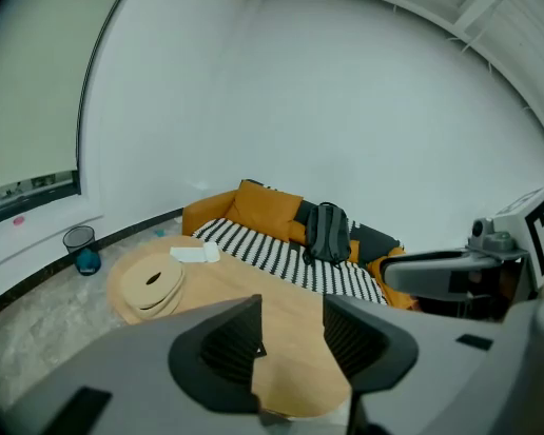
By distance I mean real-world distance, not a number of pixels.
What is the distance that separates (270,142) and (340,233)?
0.925 meters

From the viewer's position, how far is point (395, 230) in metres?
1.105

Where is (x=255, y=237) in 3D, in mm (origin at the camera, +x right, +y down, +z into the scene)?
(-112, 137, 1081)

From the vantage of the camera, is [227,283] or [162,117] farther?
[162,117]

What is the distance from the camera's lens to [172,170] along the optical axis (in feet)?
4.441

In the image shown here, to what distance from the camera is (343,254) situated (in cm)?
100.1

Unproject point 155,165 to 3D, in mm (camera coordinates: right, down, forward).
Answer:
(-998, -431, 1184)

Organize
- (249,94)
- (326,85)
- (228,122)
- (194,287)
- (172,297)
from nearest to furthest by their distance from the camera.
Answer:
(172,297), (194,287), (326,85), (249,94), (228,122)

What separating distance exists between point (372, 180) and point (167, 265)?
1.354 meters

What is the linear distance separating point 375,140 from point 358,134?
0.459 feet

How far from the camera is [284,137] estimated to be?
3.987 ft

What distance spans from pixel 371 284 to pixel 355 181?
0.779 m

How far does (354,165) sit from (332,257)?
28.34 inches

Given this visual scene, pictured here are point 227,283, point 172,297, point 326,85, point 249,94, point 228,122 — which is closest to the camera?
point 172,297

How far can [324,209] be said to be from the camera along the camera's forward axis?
1.161 metres

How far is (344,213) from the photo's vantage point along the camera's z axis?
1154mm

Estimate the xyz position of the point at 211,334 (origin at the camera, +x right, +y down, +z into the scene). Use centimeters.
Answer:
(-3.0, 5.6, 6.5)

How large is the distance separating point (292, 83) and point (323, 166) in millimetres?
748

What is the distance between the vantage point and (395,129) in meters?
0.896

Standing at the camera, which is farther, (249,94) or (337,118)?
(249,94)

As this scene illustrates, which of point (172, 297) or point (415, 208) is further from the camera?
point (415, 208)

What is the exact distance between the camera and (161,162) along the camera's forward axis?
122.6cm

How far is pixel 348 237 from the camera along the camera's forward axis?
108.4cm
